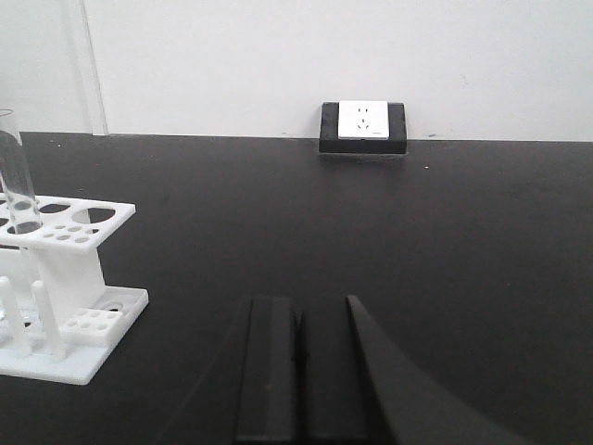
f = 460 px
Prompt: distance camera point x=575, y=375
Response: Approximately 32.8 centimeters.

Prompt: depth of point x=438, y=249
Response: It's 48.3 centimeters away.

Prompt: Let me know whether point x=78, y=387 is farther from the camera than 40 centimeters. (yes/no)
Response: No.

Prompt: point x=394, y=280 or point x=316, y=86 nearer to camera
Response: point x=394, y=280

Prompt: How much distance separates the camera from point x=388, y=159?
Response: 72.6 centimeters or so.

